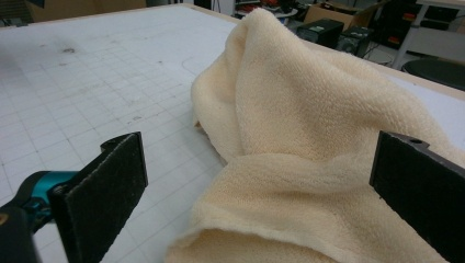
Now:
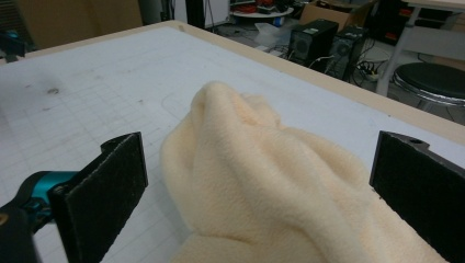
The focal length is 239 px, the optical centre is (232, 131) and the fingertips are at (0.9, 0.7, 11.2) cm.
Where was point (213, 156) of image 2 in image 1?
[262, 72]
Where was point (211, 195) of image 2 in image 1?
[259, 112]
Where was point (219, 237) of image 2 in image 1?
[269, 153]
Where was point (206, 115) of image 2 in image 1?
[252, 35]
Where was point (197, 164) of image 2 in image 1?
[241, 86]
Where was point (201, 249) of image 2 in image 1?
[242, 169]
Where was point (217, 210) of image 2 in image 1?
[267, 127]
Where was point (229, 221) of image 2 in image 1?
[280, 137]
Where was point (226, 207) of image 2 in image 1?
[277, 122]
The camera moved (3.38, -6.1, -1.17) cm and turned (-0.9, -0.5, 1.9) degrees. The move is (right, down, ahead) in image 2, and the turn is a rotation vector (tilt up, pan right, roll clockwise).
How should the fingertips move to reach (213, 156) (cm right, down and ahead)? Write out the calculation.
Match in image 1: (262, 72)
Lens distortion: small
Corrected for the turn = (262, 72) rotated by (0.9, 0.5, -1.9) degrees = (262, 67)
Shift in y = 67 - 156 = -89 px
Pixels from centre = 67 - 131 = -64 px
Depth = (focal length × move down - pixels from centre × move ahead) / shift = (239 × (-6.1) - (-64) × (-1.17)) / (-89) = (-1457.9 - 74.88) / (-89) = -1532.78 / (-89) = 17.2 cm
Right of the camera = (x - centre x) × depth / focal length = (213 - 232) × 17.2 / 239 = -1.4 cm
Down from the camera = (y - centre y) × depth / focal length = (156 - 131) × 17.2 / 239 = 1.8 cm
Offset = (right, down, depth) - fingertips = (-1.4, 1.8, 17.2) - (0.9, 0.7, 11.2) = (-2.3, 1.1, 6.0) cm
Between the fingers? no
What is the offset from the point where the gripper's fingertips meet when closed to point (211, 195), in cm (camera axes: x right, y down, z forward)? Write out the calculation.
Match in image 1: (259, 112)
Lens distortion: small
Corrected for the turn = (259, 112) rotated by (0.9, 0.5, -1.9) degrees = (260, 107)
Shift in y = 107 - 195 = -88 px
Pixels from centre = 107 - 131 = -24 px
Depth = (focal length × move down - pixels from centre × move ahead) / shift = (239 × (-6.1) - (-24) × (-1.17)) / (-88) = (-1457.9 - 28.08) / (-88) = -1485.98 / (-88) = 16.9 cm
Right of the camera = (x - centre x) × depth / focal length = (211 - 232) × 16.9 / 239 = -1.5 cm
Down from the camera = (y - centre y) × depth / focal length = (195 - 131) × 16.9 / 239 = 4.5 cm
Offset = (right, down, depth) - fingertips = (-1.5, 4.5, 16.9) - (0.9, 0.7, 11.2) = (-2.4, 3.8, 5.7) cm
Between the fingers? no
